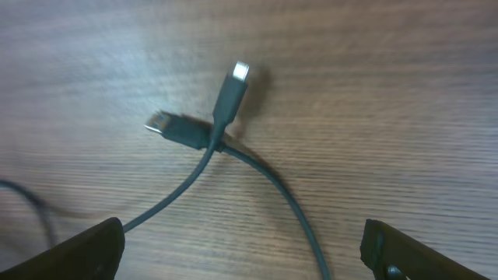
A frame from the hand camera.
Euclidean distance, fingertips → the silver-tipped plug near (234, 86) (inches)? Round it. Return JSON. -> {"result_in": 3}
